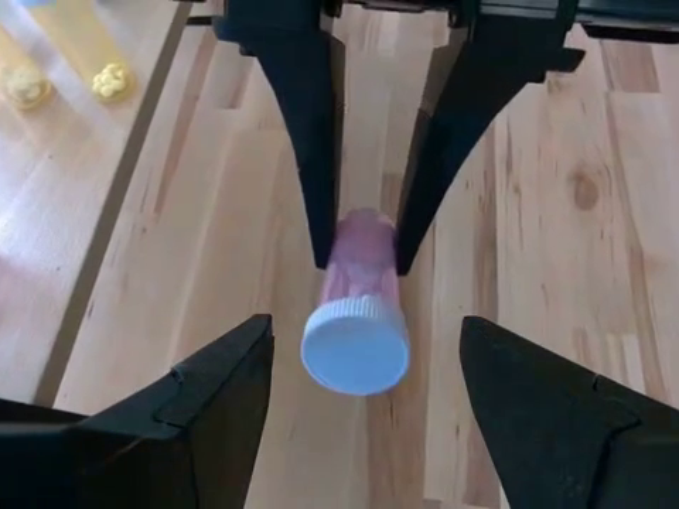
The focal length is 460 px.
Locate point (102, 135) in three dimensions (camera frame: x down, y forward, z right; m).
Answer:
(-0.059, 0.223, -0.116)

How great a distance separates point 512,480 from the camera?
0.08 m

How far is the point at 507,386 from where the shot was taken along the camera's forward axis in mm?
85

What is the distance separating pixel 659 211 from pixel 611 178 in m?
0.04

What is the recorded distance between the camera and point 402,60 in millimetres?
421

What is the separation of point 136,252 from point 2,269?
169 mm

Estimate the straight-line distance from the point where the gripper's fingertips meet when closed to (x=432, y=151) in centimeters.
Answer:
6.3

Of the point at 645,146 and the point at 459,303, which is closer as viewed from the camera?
the point at 459,303

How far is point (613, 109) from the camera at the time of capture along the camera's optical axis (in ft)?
1.23

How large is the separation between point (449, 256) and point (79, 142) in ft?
0.80

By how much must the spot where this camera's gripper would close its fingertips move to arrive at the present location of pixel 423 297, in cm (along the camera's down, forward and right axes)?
(1.1, 21.6, 5.1)

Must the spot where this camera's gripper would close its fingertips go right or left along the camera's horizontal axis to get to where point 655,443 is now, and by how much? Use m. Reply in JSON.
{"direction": "right", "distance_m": 0.029}

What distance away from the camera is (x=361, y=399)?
11.86 inches

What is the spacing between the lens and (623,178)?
348 millimetres

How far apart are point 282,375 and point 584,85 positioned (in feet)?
1.12

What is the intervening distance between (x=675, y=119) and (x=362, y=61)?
26.3cm

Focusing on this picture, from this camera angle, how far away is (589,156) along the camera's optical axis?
35.9 centimetres

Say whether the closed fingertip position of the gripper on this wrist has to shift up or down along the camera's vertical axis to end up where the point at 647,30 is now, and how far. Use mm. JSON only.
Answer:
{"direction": "up", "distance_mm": 77}

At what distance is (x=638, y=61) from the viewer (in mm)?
393

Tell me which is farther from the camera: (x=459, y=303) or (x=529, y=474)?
(x=459, y=303)

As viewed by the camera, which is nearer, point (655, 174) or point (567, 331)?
point (567, 331)

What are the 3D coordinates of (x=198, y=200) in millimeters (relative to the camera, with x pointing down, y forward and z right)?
(-45, 379, -117)

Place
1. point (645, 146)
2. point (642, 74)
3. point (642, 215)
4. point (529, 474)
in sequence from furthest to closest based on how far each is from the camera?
point (642, 74) > point (645, 146) > point (642, 215) > point (529, 474)

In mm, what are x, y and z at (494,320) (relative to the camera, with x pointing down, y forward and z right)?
(45, 314, 106)

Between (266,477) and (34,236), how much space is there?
0.19 metres

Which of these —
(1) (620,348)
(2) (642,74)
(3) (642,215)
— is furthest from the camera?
(2) (642,74)

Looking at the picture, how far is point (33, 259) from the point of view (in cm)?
19.6
